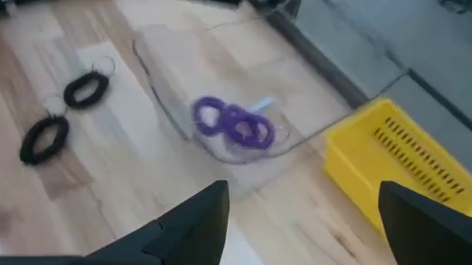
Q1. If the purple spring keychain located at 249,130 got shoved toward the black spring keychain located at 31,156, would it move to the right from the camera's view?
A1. no

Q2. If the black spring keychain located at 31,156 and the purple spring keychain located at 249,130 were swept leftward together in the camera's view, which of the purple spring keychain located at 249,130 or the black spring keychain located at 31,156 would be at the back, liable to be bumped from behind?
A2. the purple spring keychain

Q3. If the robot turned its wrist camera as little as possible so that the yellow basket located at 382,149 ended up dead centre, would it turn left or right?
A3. right

